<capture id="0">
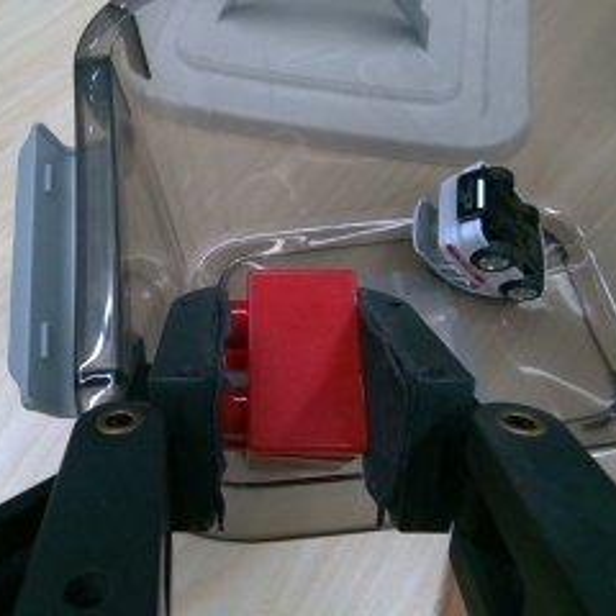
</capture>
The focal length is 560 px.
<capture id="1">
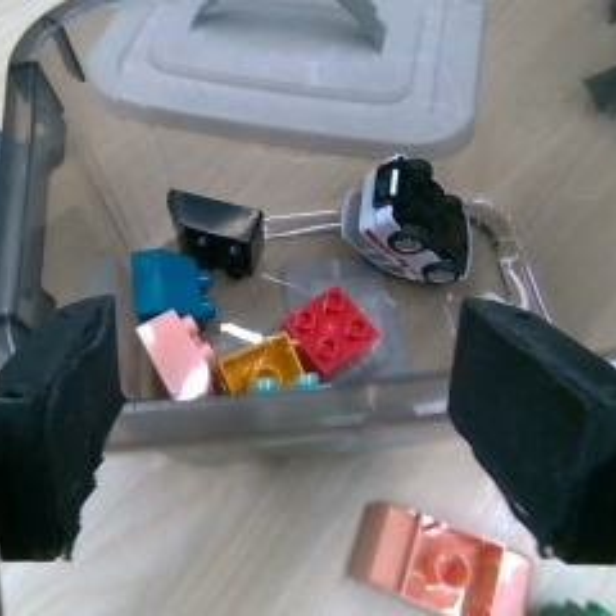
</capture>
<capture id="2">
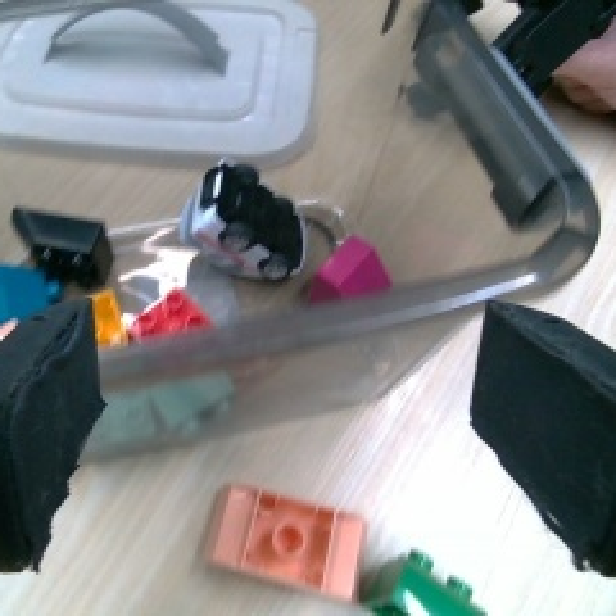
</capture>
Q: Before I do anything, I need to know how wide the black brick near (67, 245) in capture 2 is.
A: 42mm.
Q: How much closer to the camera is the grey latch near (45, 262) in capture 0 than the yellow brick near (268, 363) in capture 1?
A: 93mm.
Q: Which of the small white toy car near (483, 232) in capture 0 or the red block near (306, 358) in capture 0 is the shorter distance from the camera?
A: The red block.
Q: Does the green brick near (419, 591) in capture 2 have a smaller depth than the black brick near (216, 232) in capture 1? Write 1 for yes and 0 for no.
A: 1
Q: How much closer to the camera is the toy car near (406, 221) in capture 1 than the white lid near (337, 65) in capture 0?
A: 82mm.
